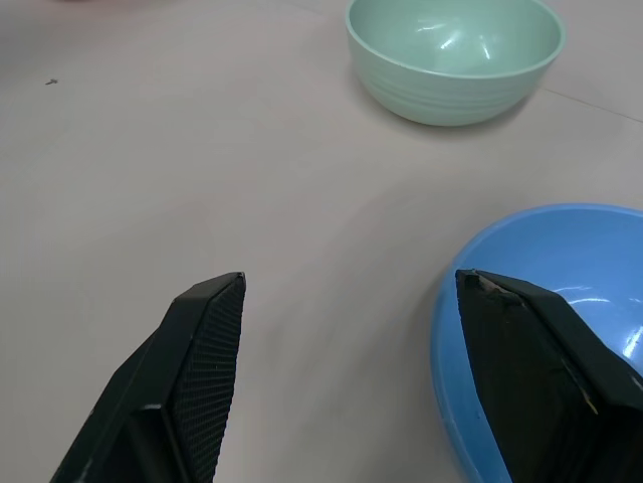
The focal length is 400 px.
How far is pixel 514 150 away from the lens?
0.254 meters

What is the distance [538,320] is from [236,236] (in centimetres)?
17.0

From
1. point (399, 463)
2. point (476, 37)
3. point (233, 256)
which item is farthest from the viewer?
point (476, 37)

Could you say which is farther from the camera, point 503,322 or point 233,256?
point 233,256

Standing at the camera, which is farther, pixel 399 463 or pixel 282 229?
pixel 282 229

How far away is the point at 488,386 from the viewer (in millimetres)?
83

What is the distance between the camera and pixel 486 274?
9.4 cm

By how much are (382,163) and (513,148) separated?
8.8 centimetres

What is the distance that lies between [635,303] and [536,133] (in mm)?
134

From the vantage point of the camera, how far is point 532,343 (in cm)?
6.9

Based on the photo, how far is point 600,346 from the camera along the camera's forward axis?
0.211ft

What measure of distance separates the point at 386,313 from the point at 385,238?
4.4 cm

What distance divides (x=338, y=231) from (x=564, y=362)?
0.162 m

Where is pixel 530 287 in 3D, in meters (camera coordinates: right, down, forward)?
(0.045, 0.010, 0.082)

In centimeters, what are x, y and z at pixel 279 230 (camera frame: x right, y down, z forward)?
(-2.0, -0.6, 22.0)

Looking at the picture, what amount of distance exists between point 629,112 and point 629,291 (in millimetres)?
175

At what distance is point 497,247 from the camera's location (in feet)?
0.549

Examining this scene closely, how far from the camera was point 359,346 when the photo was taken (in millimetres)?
181

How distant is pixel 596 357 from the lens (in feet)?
0.203

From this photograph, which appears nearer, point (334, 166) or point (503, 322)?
point (503, 322)

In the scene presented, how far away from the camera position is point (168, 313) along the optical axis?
2.92 inches

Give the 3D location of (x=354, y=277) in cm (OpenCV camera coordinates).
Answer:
(1.9, 1.9, 20.3)

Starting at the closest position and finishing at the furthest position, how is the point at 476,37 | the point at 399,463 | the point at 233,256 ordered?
the point at 399,463 → the point at 233,256 → the point at 476,37
